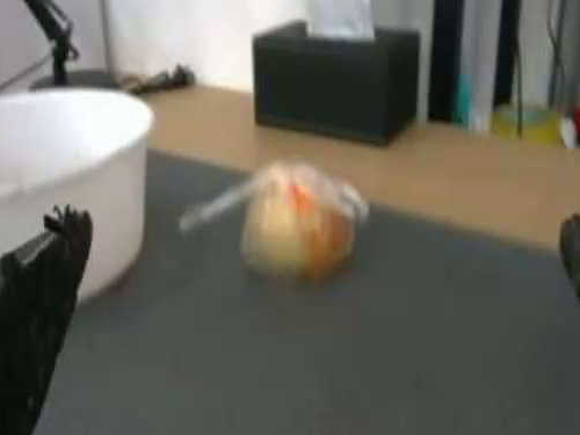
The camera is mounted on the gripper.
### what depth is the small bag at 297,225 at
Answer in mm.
Close to 482 mm.

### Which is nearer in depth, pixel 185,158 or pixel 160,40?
Pixel 185,158 is closer to the camera.

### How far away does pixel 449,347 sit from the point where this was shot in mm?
Around 419 mm.

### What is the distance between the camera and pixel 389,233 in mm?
I'd say 553 mm.

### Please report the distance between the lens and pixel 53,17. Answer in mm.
908 mm, roughly.

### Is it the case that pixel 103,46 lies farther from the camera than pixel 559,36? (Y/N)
N

